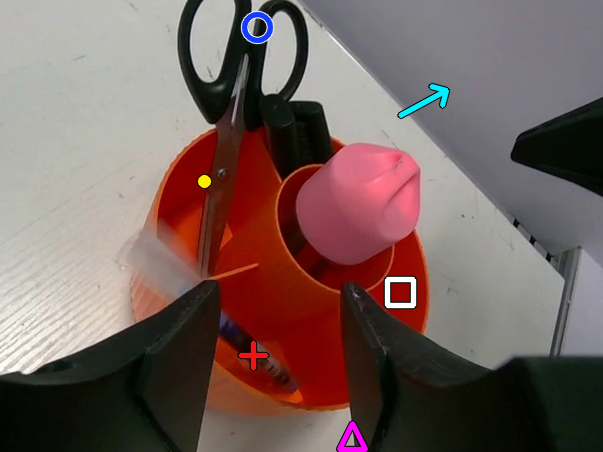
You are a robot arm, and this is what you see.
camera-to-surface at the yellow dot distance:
8.8 in
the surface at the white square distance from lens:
9.7 in
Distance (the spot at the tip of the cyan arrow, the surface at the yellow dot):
14.4 in
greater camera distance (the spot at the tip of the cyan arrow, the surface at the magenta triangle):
The spot at the tip of the cyan arrow
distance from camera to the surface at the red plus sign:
7.6 in
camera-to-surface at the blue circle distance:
7.9 in
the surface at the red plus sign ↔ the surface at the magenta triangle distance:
5.1 in
